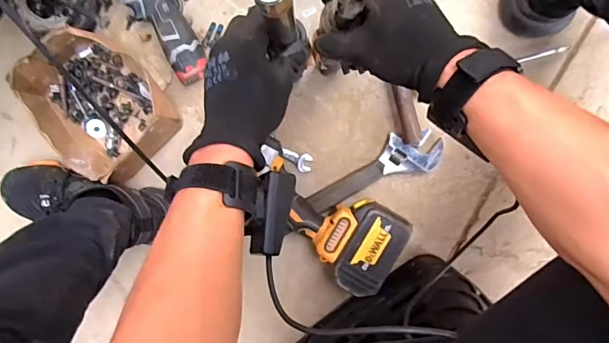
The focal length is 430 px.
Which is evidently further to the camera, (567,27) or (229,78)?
(567,27)

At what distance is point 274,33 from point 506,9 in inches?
15.14

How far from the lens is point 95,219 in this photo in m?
0.46

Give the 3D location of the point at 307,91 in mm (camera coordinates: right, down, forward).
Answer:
(1, -116, 630)

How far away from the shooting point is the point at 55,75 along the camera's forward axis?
61.2cm

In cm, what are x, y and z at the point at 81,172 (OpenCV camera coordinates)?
(-31.0, 0.2, 56.3)

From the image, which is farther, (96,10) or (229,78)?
(96,10)

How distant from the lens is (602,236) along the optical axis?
0.26 metres

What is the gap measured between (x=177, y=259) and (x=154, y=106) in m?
0.34

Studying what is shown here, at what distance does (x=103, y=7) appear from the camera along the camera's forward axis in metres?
0.62

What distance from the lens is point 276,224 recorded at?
0.35 m

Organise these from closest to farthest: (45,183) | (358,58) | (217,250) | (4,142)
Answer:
(217,250), (358,58), (45,183), (4,142)

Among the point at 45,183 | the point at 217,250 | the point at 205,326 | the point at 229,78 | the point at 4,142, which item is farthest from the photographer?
the point at 4,142

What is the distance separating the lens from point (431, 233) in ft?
2.12

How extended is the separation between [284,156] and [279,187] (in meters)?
0.28

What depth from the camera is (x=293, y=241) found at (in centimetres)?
63.6

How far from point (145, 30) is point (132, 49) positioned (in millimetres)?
36

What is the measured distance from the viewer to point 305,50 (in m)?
0.40

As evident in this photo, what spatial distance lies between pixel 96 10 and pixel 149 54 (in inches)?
3.76

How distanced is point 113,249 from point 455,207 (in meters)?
0.47

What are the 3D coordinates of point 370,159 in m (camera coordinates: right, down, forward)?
(0.093, -0.017, 0.642)

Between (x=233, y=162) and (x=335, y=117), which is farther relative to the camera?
(x=335, y=117)

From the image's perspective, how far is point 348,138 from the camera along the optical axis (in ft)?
2.10
